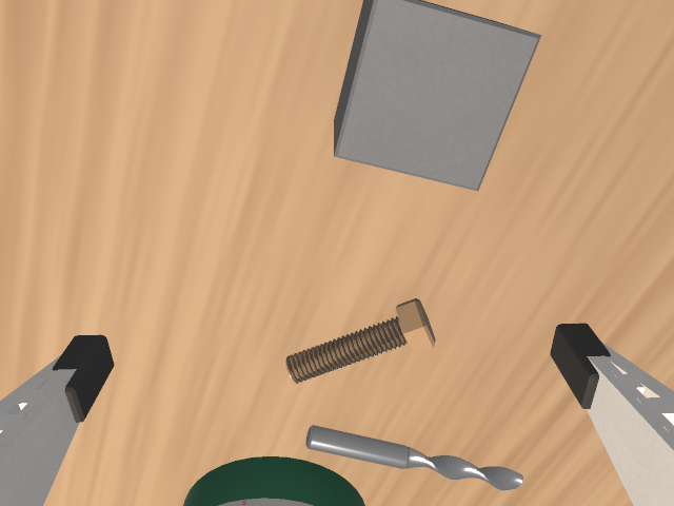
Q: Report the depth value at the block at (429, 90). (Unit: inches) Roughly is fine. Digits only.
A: 3
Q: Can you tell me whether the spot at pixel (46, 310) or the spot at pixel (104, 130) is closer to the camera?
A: spot at pixel (104, 130)
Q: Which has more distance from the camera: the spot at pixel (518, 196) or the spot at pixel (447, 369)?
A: spot at pixel (447, 369)
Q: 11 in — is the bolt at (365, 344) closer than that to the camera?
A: yes
